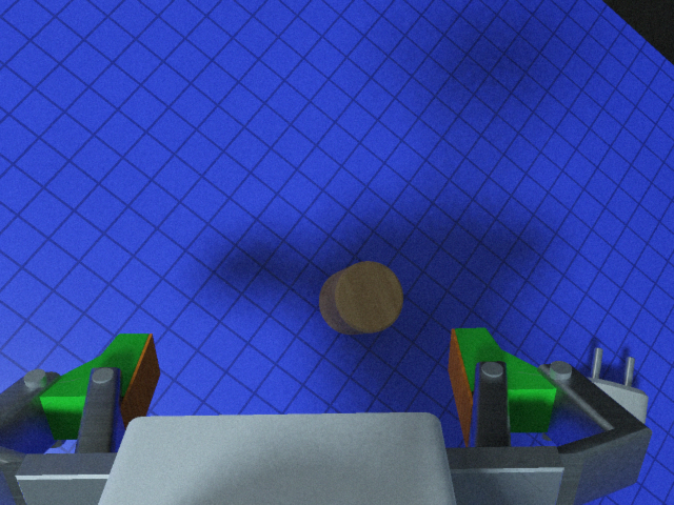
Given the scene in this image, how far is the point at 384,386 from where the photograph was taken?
30.3cm

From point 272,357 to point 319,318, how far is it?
0.028 m

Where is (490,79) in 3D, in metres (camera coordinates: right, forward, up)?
(0.082, 0.344, 0.093)

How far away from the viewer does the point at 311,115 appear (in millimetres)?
314

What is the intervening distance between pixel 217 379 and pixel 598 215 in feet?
0.720

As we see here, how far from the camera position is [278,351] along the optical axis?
292mm

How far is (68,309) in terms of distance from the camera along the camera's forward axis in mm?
272

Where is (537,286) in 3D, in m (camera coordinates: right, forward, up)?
(0.104, 0.332, -0.018)

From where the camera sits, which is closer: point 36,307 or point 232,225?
point 36,307

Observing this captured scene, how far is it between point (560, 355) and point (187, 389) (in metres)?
0.187

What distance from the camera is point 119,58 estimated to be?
29.4 centimetres

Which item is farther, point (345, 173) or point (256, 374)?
point (345, 173)

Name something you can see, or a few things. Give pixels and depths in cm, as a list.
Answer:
- cylinder (361, 299): 27.4 cm

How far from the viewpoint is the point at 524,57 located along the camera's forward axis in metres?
0.352

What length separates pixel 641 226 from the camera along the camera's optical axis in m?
0.355

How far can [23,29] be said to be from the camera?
285 mm

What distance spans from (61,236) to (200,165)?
68 millimetres

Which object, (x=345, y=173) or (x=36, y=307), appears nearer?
(x=36, y=307)
